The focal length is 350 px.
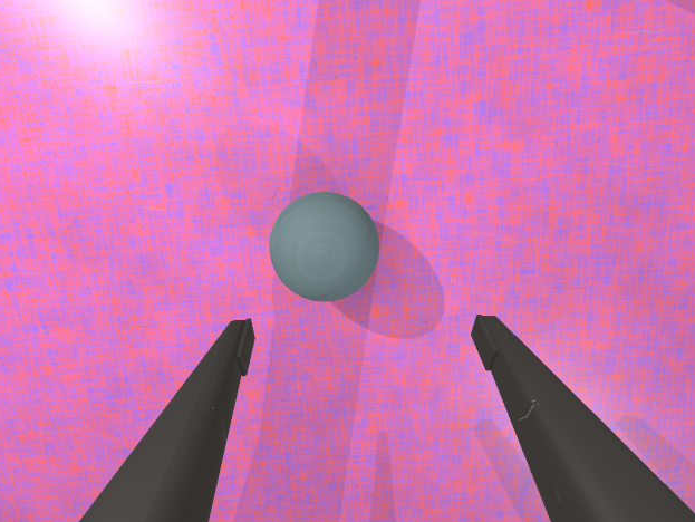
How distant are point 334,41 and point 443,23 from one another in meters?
0.069

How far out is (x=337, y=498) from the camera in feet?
0.962

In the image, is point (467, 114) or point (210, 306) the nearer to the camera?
point (467, 114)

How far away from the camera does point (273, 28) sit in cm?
21.8

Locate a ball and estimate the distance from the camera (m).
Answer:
(324,247), 0.181 m

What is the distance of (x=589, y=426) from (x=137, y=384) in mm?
291

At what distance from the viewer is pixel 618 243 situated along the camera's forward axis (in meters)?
0.251

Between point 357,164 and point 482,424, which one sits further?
point 482,424

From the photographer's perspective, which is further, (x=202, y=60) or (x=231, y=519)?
(x=231, y=519)

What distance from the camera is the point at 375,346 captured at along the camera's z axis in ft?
0.869

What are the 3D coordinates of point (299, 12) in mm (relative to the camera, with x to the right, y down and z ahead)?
(-30, -155, 217)

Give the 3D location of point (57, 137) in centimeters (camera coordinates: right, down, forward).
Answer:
(-19.3, -8.2, 23.0)

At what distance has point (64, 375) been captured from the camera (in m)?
0.267

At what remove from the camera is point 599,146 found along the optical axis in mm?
236

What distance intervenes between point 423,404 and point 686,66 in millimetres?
289

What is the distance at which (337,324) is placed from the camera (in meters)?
0.261

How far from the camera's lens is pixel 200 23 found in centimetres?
21.7

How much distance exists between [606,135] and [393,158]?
14.2cm
